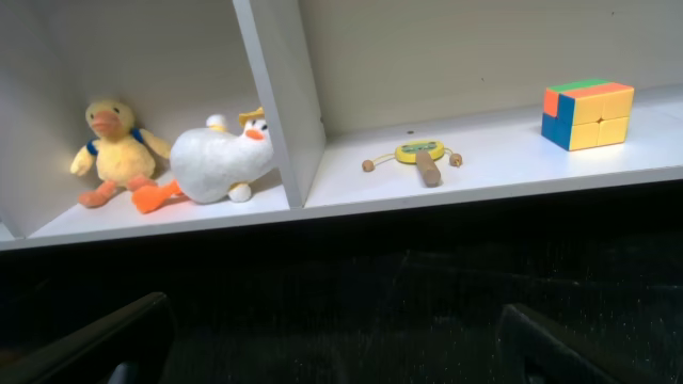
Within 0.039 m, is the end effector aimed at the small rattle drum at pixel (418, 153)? No.
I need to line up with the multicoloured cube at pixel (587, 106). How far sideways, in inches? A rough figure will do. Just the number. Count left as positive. -8
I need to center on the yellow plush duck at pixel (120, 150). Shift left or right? left
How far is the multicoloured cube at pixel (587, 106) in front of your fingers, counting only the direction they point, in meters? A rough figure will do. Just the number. 0.23
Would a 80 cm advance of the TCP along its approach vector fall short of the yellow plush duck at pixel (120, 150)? No.
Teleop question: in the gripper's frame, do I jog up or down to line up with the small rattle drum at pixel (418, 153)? down
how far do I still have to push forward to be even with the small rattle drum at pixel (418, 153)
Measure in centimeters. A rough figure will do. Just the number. 26
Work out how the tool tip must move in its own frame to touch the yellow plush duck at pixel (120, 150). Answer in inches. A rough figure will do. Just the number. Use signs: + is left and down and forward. (11, 3, 13)
